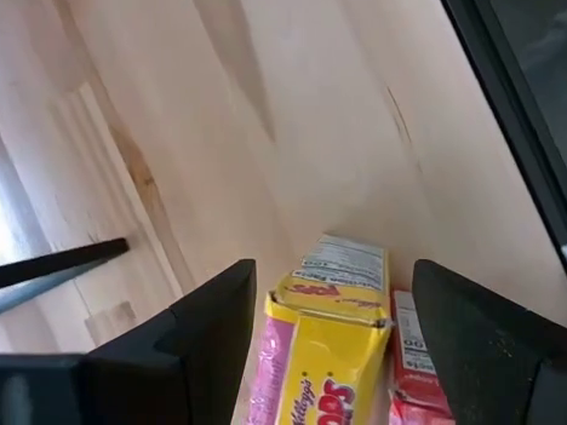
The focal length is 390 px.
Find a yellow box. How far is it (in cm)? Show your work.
Position in the image: (332, 340)
Opposite edges: (266, 326), (386, 344)
Apparent size = sqrt((386 - 266)^2 + (344 - 326)^2) = 121 px
True size: about 4.4 cm
Distance = focal length * true size / apparent size = 390 * 4.4 / 121 = 14.2 cm
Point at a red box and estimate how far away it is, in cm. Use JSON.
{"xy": [408, 365], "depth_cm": 15.5}
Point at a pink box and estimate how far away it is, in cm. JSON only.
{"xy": [257, 379], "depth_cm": 15.2}
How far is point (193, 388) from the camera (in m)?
0.061
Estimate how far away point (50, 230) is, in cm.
29.5
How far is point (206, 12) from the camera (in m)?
0.257
